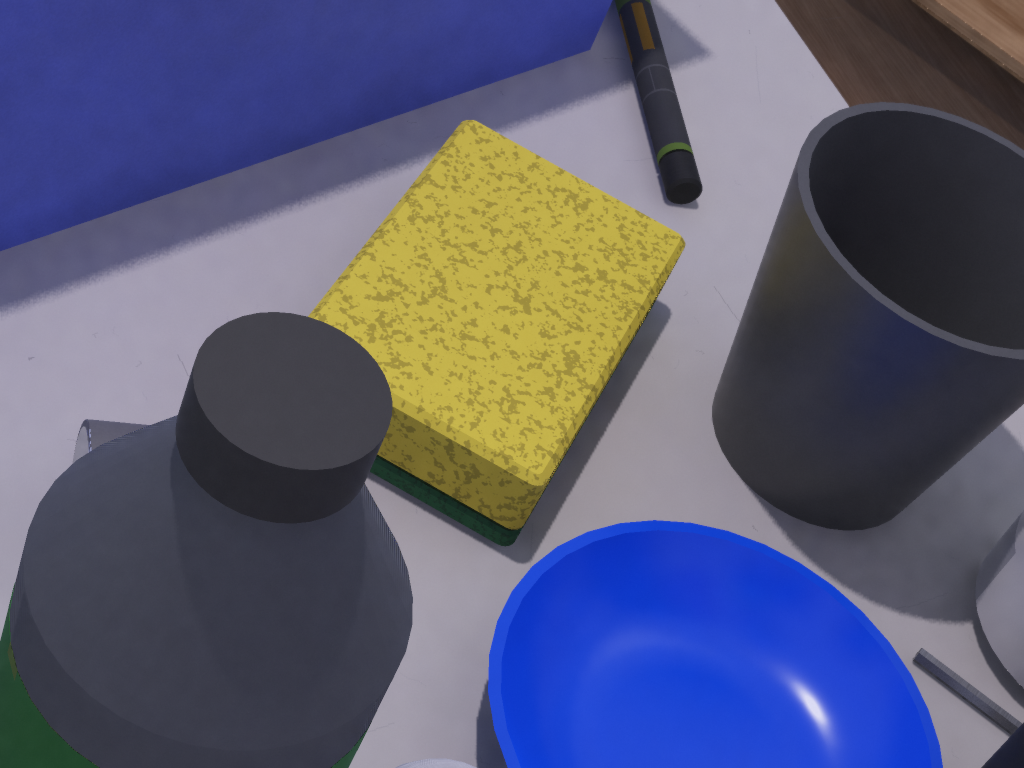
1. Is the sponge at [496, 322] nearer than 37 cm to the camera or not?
No
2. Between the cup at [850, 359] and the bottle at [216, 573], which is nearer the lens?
bottle
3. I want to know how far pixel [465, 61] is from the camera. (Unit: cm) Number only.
60.2
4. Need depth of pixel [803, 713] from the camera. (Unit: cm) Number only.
49.6
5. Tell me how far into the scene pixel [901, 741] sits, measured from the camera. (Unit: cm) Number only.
48.6
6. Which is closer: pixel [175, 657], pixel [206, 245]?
pixel [175, 657]
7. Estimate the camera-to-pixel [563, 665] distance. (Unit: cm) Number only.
48.1
